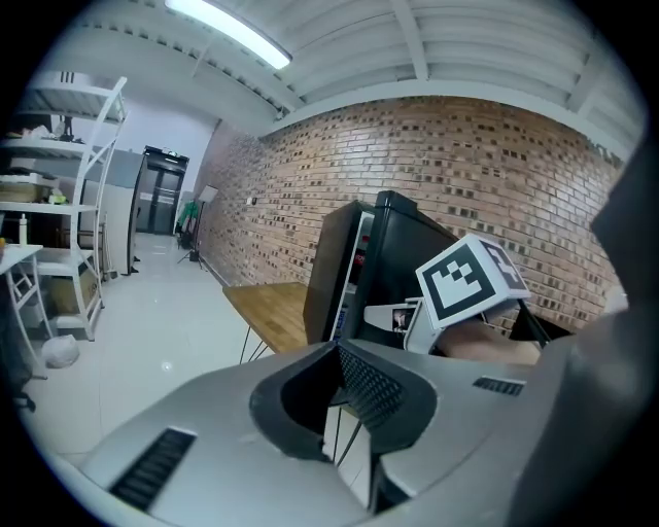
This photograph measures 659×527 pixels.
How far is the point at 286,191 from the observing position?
1509 millimetres

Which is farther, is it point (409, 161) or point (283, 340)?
point (409, 161)

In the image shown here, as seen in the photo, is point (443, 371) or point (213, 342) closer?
point (443, 371)

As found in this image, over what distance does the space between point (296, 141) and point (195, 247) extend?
3.58 metres

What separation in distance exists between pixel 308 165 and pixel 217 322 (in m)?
1.91

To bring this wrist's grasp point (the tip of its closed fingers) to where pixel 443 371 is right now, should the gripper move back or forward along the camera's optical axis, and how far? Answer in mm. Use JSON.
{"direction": "back", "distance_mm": 58}

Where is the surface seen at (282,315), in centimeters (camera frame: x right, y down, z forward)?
(-24.0, 27.2, 68.5)

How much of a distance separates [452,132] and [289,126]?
181.4cm

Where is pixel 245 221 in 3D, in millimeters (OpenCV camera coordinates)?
(-1208, -495, 1939)

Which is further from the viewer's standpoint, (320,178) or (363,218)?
(320,178)

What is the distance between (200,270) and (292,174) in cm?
271.0

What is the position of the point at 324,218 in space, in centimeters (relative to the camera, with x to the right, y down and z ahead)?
(-3.7, -16.5, 64.1)

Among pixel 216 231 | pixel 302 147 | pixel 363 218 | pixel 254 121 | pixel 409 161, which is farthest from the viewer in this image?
pixel 216 231

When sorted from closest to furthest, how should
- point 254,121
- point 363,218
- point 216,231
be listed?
point 363,218, point 254,121, point 216,231

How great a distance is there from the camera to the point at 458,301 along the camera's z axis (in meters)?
0.10

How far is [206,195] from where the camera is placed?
2520 millimetres

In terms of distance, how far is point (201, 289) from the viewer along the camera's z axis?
1900 millimetres

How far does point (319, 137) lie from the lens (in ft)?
4.32

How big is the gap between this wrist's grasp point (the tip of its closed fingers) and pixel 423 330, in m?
0.08

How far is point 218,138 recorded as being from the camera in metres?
3.02

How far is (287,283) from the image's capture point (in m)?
1.15

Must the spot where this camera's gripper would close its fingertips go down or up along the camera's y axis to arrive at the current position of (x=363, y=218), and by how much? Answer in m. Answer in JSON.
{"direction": "up", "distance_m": 0.143}

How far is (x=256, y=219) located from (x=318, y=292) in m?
1.69

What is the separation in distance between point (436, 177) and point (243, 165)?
8.922ft

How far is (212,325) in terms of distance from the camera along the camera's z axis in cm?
131.3

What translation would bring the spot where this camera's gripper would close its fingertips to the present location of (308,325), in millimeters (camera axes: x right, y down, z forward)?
(-100, 195, 425)

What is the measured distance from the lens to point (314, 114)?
1377 mm
